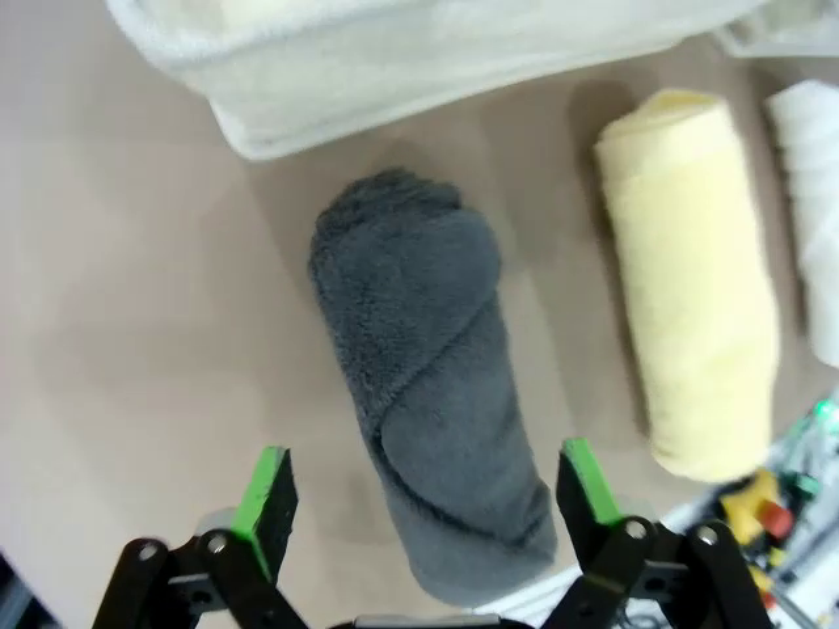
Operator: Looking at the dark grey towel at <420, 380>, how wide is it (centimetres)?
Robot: 6.7
